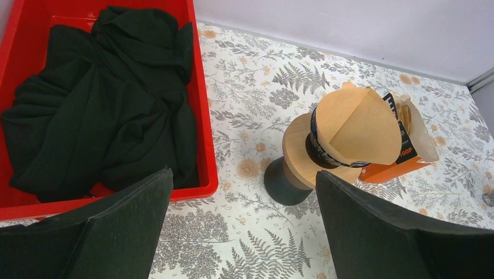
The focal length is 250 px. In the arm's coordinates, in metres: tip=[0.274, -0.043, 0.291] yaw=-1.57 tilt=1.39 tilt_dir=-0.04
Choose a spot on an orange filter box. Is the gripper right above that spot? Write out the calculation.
Orange filter box: pixel (422, 147)
Spot straight below the gripper: (201, 239)
Error right in the picture ≈ 0.372 m
Error up in the picture ≈ 0.156 m
Picture right, in the arm's axes = (cos(yaw), sin(yaw)) = (cos(-1.57), sin(-1.57)) = (0.001, -1.000)
Picture up, in the arm's axes = (-sin(yaw), cos(yaw)) = (1.000, 0.001)
Move = error right × picture right + error up × picture up = 0.372 × (0.001, -1.000) + 0.156 × (1.000, 0.001) = (0.156, -0.372) m
New position = tip + move = (0.274, -0.043) + (0.156, -0.372) = (0.430, -0.415) m
Distance to move = √(0.156² + (-0.372)²) = 0.403 m
Lined up (within 0.02 m)? 0.403 ≥ 0.02, so no
